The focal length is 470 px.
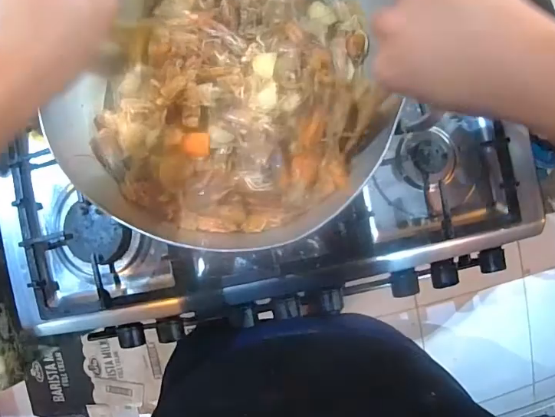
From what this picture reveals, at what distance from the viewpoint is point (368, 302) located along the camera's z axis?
4.640 feet

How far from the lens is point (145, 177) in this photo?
1.663ft

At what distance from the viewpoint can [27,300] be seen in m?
0.616

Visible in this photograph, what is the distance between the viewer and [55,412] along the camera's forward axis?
143.9 centimetres

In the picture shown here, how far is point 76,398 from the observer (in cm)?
143.0

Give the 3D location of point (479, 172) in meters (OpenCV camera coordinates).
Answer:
(0.287, -0.053, 0.628)

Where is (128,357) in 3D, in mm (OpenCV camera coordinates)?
(-484, 485, 1432)

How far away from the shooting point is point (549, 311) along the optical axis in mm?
1394

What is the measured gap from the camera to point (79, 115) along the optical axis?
504 mm

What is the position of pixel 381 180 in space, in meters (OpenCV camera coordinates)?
(0.141, -0.038, 0.633)

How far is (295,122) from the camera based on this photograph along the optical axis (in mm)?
490

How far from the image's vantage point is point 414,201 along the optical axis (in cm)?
62.8
